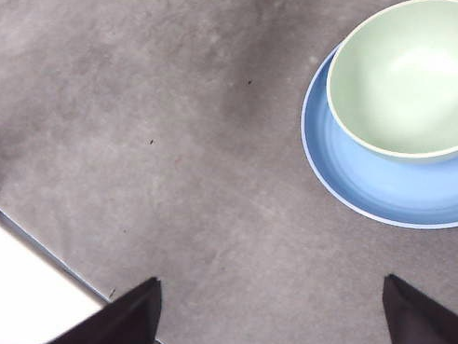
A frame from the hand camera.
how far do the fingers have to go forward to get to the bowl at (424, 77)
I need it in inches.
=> about 10.8 inches
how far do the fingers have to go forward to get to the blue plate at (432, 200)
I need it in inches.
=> about 7.8 inches
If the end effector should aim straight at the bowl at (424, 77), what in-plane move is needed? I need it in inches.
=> 5.3 inches right, then 1.2 inches up
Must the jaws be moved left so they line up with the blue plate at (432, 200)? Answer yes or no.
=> no
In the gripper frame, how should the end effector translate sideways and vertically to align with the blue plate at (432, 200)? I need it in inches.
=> 4.9 inches right, then 2.2 inches down
